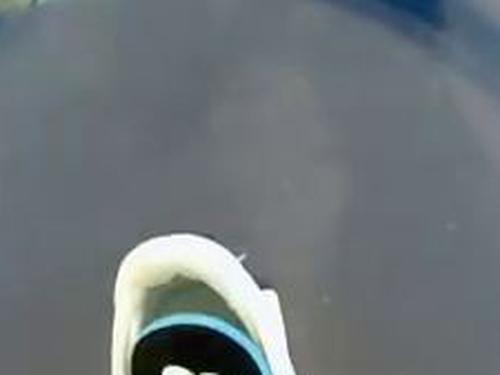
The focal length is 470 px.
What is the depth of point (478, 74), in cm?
34.5
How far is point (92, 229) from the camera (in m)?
0.296
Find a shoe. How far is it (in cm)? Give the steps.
Location: (201, 371)
Edge pixels: (111, 360), (286, 354)
Apparent size = sqrt((286 - 111)^2 + (360 - 354)^2) = 175 px
Real size: about 7.2 cm
Distance = focal length * real size / apparent size = 470 * 7.2 / 175 = 19.3 cm
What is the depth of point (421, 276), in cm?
28.7
